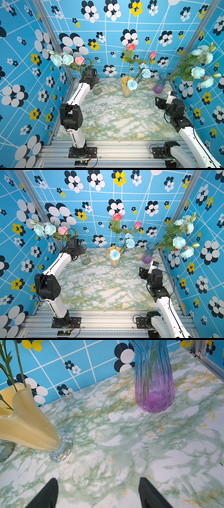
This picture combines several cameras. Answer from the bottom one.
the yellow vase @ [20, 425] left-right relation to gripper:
left
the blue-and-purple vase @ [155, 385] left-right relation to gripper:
right
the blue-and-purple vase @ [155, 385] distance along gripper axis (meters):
0.245
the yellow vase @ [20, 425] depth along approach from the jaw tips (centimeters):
15.9
